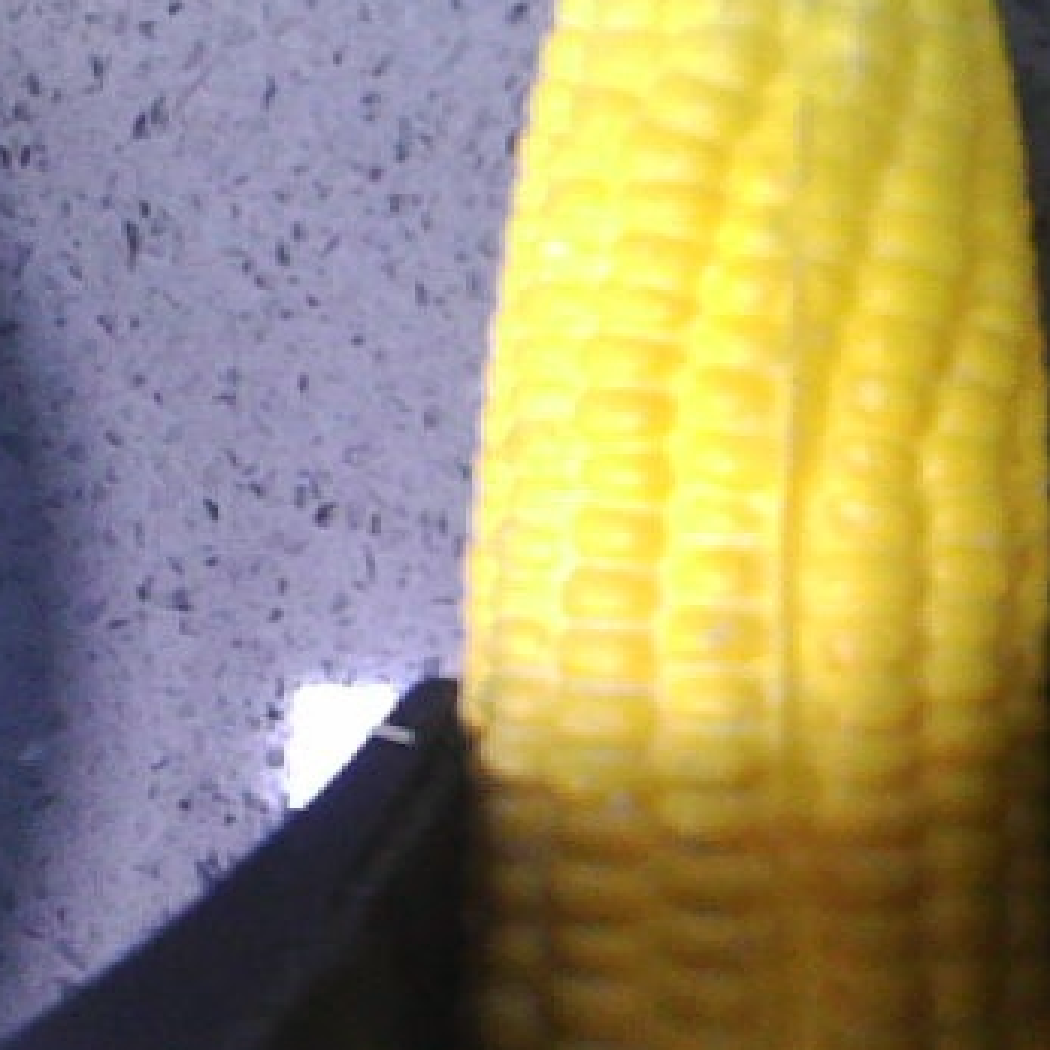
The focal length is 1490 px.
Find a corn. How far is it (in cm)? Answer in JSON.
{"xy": [761, 549], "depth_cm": 9.6}
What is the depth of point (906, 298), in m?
0.102
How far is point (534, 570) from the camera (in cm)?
10.0
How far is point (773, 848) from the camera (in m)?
0.093
